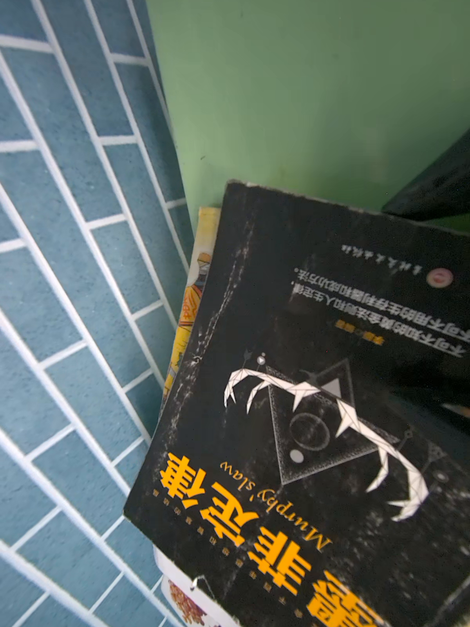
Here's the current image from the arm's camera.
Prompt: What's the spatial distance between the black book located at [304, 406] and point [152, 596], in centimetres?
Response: around 39.1 centimeters

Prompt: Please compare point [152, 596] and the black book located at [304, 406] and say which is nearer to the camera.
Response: the black book located at [304, 406]

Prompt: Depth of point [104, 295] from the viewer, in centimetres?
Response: around 25.8 centimeters

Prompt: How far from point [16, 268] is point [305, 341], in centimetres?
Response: around 21.6 centimeters

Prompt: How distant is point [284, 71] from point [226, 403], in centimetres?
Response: around 15.0 centimeters

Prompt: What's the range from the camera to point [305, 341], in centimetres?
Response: around 10.5 centimeters

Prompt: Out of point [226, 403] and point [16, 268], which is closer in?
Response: point [226, 403]

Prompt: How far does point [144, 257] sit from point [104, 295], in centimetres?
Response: around 5.6 centimeters

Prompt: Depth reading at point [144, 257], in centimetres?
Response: around 28.2 centimeters

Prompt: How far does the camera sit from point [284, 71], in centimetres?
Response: around 10.7 centimeters

